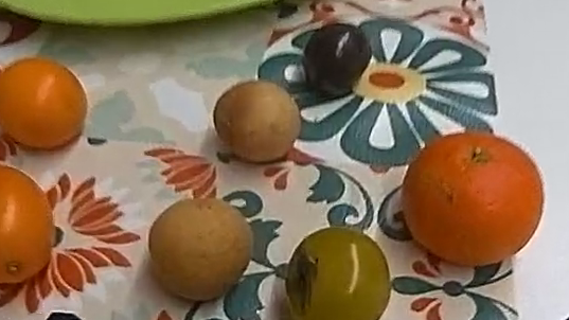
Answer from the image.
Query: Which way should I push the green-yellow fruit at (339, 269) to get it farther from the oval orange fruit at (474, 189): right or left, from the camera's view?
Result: left
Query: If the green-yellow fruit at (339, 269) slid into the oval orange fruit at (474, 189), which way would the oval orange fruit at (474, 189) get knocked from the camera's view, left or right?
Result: right
